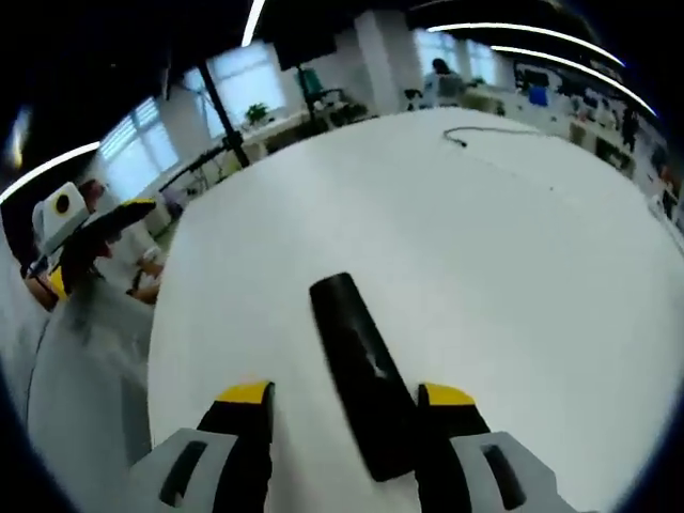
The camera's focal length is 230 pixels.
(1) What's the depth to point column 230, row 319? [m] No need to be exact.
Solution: 0.20
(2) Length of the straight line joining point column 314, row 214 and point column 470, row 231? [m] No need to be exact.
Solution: 0.19
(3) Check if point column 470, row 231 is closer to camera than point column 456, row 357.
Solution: No.
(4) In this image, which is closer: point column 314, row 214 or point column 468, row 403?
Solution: point column 468, row 403
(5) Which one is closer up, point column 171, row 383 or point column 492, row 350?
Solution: point column 492, row 350
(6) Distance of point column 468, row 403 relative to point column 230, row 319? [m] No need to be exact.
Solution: 0.21
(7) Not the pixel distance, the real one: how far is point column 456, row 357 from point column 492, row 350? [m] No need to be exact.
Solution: 0.03
